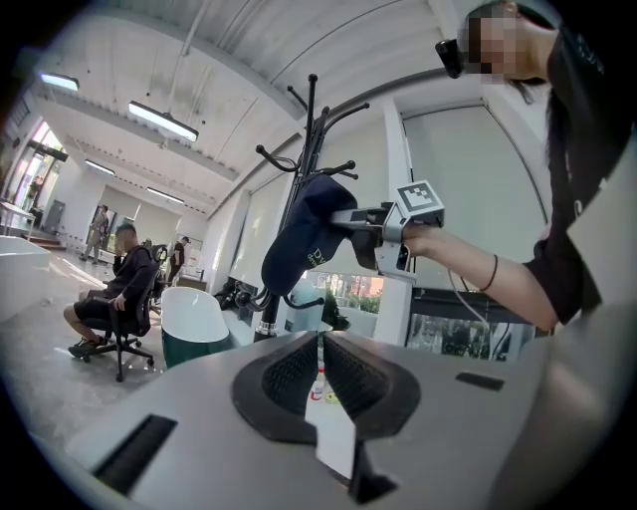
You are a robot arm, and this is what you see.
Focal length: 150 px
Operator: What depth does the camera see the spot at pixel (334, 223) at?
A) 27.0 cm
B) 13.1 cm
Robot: A)
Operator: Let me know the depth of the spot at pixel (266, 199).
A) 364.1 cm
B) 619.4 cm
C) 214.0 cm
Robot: C)
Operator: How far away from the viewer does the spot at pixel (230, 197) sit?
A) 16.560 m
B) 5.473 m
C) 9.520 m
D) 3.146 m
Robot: D)
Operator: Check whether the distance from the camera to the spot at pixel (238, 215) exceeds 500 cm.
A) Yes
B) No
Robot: B)
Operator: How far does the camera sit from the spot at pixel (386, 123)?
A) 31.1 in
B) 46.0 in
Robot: A)
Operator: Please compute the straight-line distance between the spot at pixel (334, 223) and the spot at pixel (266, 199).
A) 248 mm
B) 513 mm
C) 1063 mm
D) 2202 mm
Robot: D)
